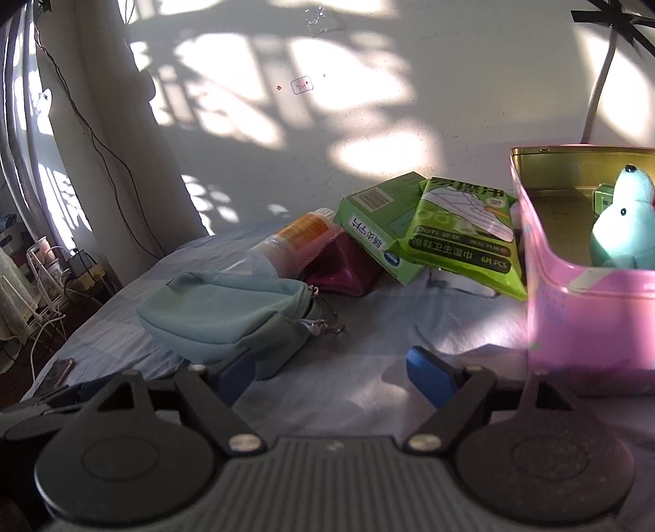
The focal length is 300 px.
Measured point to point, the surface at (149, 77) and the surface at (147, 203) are 321 mm apart.
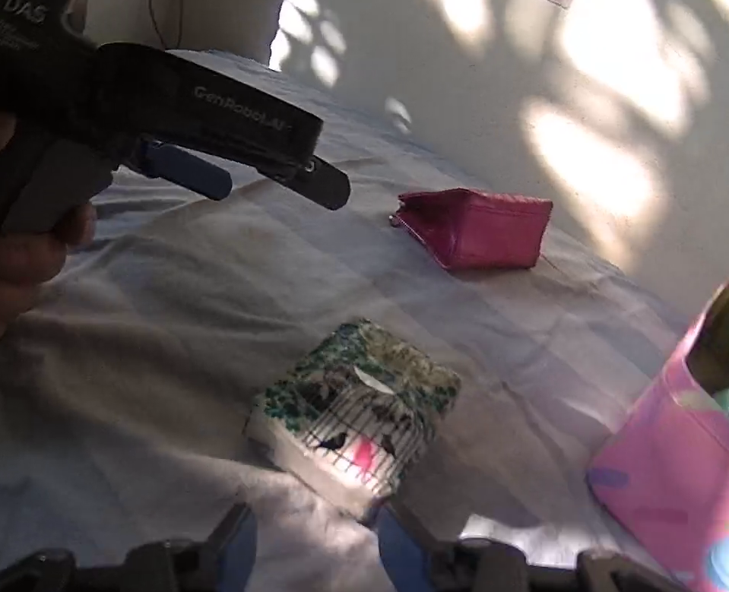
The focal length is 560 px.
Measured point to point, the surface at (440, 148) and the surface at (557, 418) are 400 mm apart.
